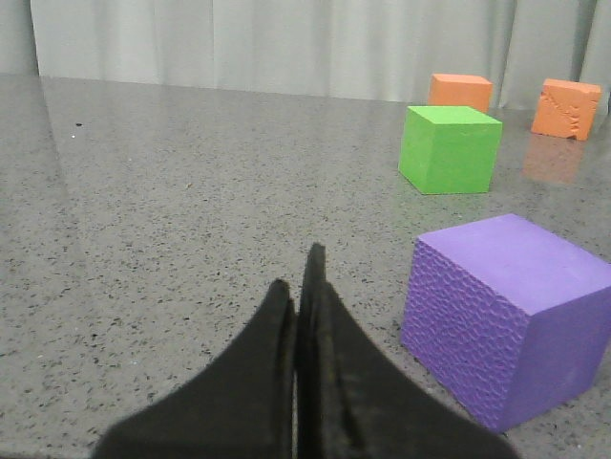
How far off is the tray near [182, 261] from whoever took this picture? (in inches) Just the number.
Not found
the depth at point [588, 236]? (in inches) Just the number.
13.5
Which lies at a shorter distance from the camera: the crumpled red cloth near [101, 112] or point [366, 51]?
Not in frame
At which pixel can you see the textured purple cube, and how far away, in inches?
[505, 316], 6.5 in
